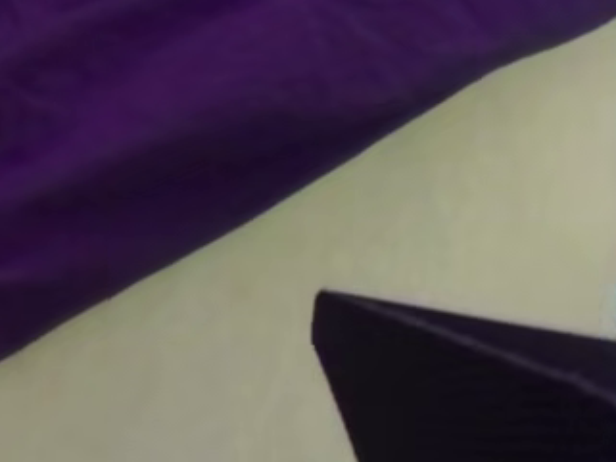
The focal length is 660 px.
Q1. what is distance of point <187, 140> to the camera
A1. about 233 mm

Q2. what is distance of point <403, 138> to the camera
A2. about 353 mm

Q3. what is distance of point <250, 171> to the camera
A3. about 255 mm

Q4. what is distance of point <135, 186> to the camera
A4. about 228 mm

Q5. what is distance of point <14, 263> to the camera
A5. about 204 mm

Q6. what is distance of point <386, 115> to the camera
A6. about 276 mm

